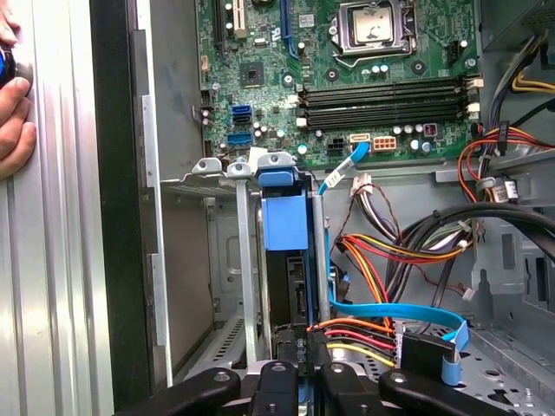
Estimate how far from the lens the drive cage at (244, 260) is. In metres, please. Its depth is about 0.175 m.
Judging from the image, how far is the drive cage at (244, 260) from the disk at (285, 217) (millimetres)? Around 31 mm.
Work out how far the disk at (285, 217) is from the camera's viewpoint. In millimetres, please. The depth is 169 mm.
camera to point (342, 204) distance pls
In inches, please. It's about 12.4 in away.
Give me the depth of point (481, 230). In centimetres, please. Around 25.5 cm.
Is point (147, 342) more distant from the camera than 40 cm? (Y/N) N.
